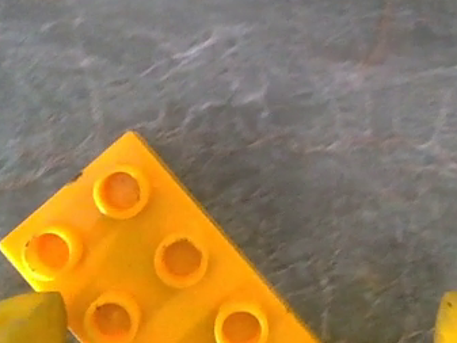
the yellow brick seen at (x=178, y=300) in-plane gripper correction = left 13 mm, up 3 mm
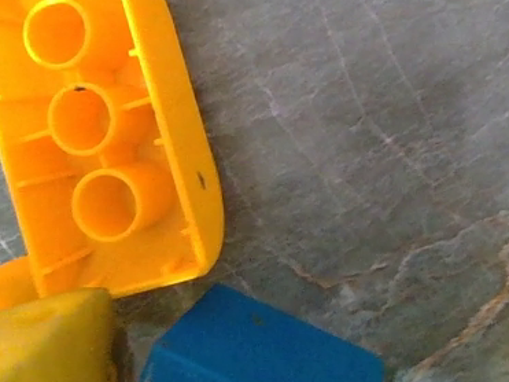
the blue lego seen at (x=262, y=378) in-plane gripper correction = left 10 mm, down 4 mm
